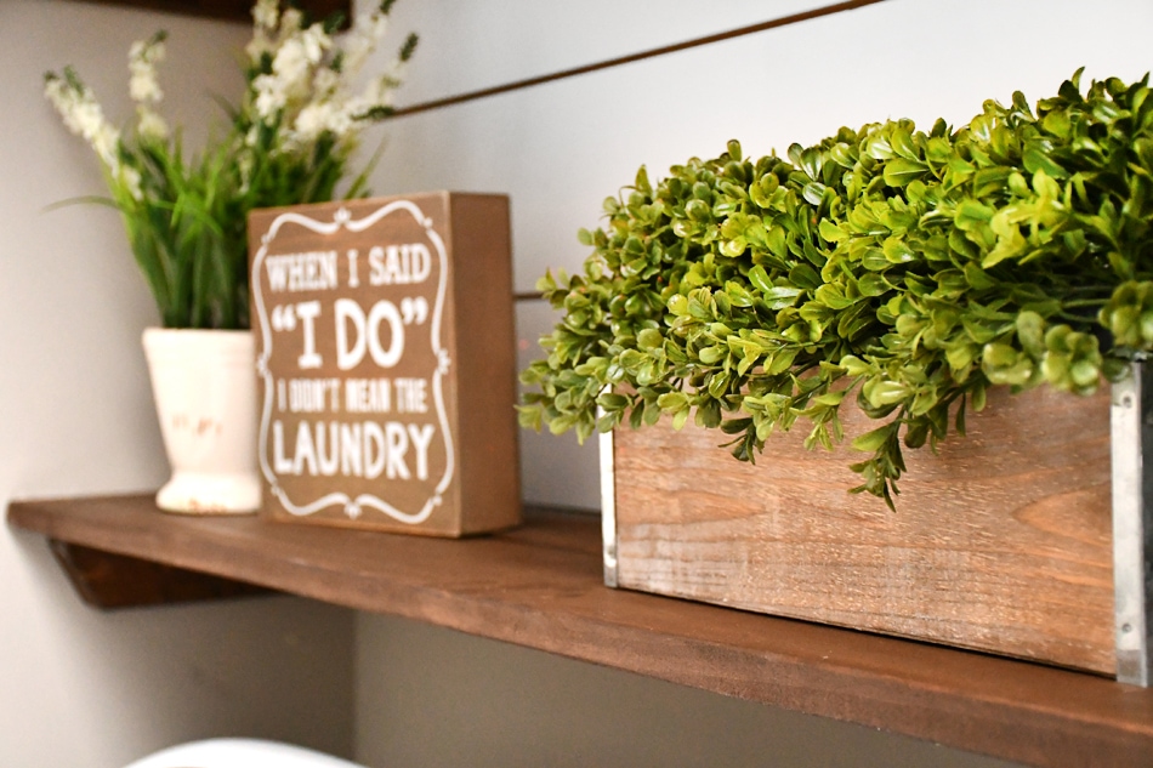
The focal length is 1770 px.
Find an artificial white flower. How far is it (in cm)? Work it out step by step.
Location: (146, 69)
Edge pixels: (142, 103), (148, 40)
Size in the image = sqrt((148 - 142)**2 + (103 - 40)**2) = 63 px
Physical size ~ 3.8 cm
Depth = focal length * physical size / size in the image = 1770 * 3.8 / 63 = 106.8 cm
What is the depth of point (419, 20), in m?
1.14
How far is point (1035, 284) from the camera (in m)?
0.65
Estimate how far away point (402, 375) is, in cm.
94.2
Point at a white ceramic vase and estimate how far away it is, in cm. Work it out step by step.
Location: (206, 417)
Edge pixels: (194, 330), (219, 512)
Size in the image = sqrt((219 - 194)**2 + (512 - 330)**2) = 184 px
Physical size ~ 10.8 cm
Depth = focal length * physical size / size in the image = 1770 * 10.8 / 184 = 103.9 cm
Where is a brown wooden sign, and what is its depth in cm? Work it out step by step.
Location: (387, 363)
Edge pixels: (370, 200), (404, 530)
Size in the image = sqrt((404 - 370)**2 + (530 - 200)**2) = 332 px
Physical size ~ 17.8 cm
Depth = focal length * physical size / size in the image = 1770 * 17.8 / 332 = 94.9 cm
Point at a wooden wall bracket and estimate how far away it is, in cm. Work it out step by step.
Location: (138, 580)
Edge pixels: (56, 561), (274, 592)
Size in the image = sqrt((274 - 56)**2 + (592 - 561)**2) = 220 px
Physical size ~ 14.0 cm
Depth = focal length * physical size / size in the image = 1770 * 14.0 / 220 = 112.6 cm
